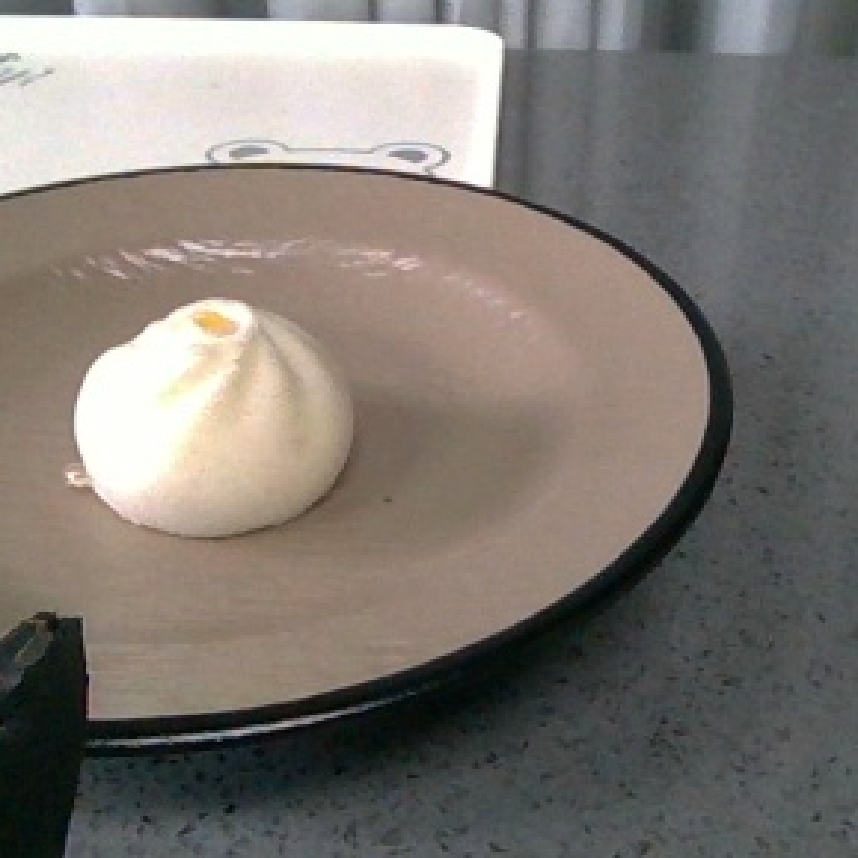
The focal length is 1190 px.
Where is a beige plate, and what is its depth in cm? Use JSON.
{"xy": [503, 434], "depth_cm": 26.8}
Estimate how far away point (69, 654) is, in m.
0.10
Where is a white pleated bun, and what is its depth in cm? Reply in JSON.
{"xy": [215, 429], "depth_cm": 22.8}
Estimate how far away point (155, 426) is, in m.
0.23
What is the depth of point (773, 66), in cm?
65.7
